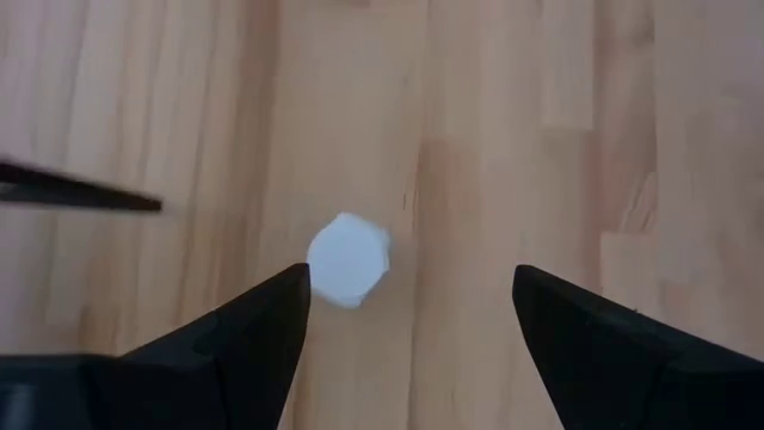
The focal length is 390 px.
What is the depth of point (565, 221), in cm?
29.0
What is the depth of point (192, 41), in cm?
28.9
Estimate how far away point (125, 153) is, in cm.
27.8
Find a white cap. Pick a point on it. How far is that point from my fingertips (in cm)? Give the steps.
Where the fingertips would meet: at (420, 286), depth ≈ 11.0 cm
White cap: at (349, 260), depth ≈ 20.1 cm
Forward = object depth − fingertip depth = 20.1 − 11.0 = 9.1 cm
Right of the fingertips ≈ -2.8 cm
Down from the fingertips ≈ 0.3 cm
Straight-line distance = √(forward² + right² + down²) = √(9.1² + (-2.8)² + 0.3²) = 9.5 cm
